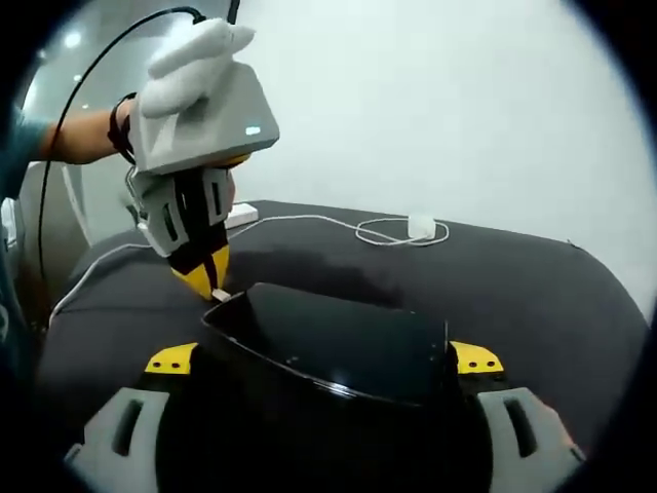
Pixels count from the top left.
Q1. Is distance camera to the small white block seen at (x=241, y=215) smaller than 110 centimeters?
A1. Yes.

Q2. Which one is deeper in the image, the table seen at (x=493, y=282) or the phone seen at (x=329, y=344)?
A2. The table.

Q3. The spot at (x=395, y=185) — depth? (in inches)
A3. 19.4 inches.

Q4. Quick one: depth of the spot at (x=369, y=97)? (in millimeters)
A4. 450 millimeters.

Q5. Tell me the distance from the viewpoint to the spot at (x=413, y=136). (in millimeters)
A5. 424 millimeters.

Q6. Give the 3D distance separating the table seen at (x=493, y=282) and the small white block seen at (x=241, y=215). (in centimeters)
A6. 46.1 centimeters.

